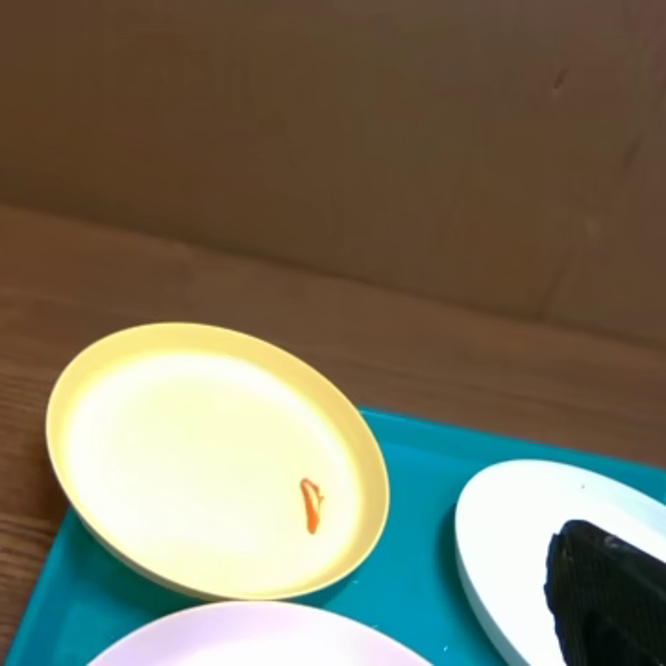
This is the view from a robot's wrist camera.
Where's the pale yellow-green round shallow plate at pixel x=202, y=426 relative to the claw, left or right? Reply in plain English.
Relative to the gripper, the pale yellow-green round shallow plate at pixel x=202, y=426 is on the left.
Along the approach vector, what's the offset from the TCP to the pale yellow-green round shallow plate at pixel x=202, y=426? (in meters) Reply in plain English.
The pale yellow-green round shallow plate at pixel x=202, y=426 lies ahead of the gripper tips, along the gripper axis, by 0.220 meters.
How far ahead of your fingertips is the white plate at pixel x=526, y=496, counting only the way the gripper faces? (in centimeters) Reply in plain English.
The forward distance from the fingertips along the tool axis to the white plate at pixel x=526, y=496 is 21.3 centimeters.
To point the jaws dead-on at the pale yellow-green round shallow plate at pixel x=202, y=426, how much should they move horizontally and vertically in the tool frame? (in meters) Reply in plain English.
Aligning the claw with the pale yellow-green round shallow plate at pixel x=202, y=426 in the end effector's frame takes 0.033 meters to the left and 0.130 meters down.
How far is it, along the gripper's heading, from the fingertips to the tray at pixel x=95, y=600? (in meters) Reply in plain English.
The axial distance from the jaws to the tray at pixel x=95, y=600 is 0.110 meters.
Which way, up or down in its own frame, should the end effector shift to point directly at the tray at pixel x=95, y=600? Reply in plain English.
In the gripper's own frame, pointing straight at the tray at pixel x=95, y=600 requires the gripper to move down.
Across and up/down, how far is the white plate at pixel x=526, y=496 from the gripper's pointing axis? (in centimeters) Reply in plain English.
The sideways and vertical offset from the gripper's axis to the white plate at pixel x=526, y=496 is 16.2 centimeters to the right and 17.6 centimeters down.
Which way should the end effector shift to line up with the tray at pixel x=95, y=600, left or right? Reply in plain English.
The side of the gripper that the tray at pixel x=95, y=600 is on is the left.
